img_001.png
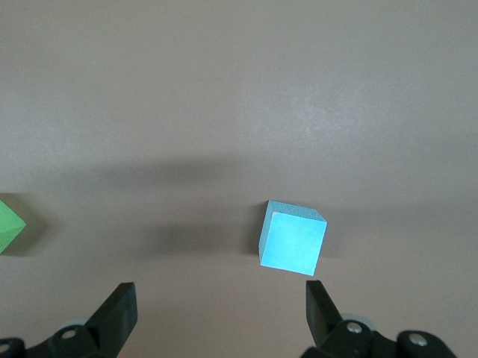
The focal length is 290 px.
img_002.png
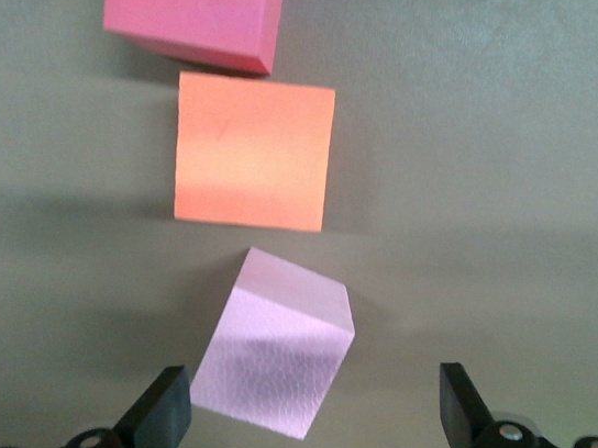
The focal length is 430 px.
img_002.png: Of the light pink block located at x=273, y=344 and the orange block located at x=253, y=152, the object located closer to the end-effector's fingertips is the light pink block.
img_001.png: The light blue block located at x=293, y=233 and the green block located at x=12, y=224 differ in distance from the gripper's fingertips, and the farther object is the green block.
